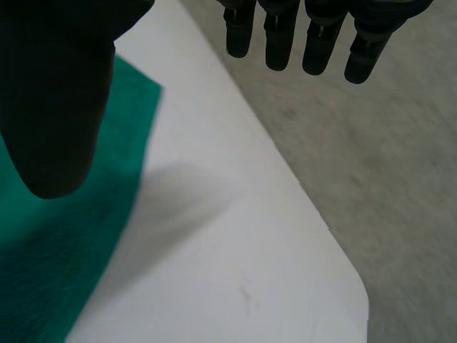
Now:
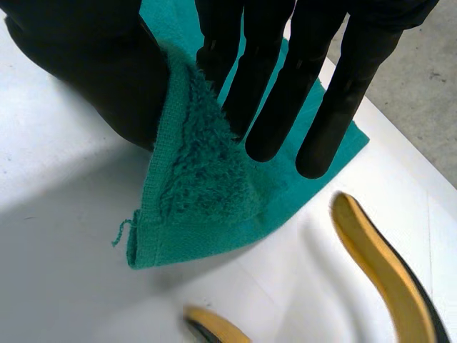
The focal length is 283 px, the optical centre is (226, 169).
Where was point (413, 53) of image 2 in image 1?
[340, 159]
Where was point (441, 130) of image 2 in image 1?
[355, 226]
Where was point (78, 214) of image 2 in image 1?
out of view
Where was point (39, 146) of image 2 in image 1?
out of view
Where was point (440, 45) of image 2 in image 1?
[359, 158]
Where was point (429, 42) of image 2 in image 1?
[352, 153]
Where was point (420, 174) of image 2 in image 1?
[329, 264]
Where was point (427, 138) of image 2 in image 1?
[343, 230]
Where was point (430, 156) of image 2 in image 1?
[345, 246]
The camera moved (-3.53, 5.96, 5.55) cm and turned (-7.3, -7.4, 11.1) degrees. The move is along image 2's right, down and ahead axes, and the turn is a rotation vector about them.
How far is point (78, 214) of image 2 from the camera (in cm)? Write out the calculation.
Match in image 1: out of view, so can't triangulate
Estimated depth ≈ 13.1 cm
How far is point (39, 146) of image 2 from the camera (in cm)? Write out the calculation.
Match in image 1: out of view, so can't triangulate
Estimated depth ≈ 13.9 cm
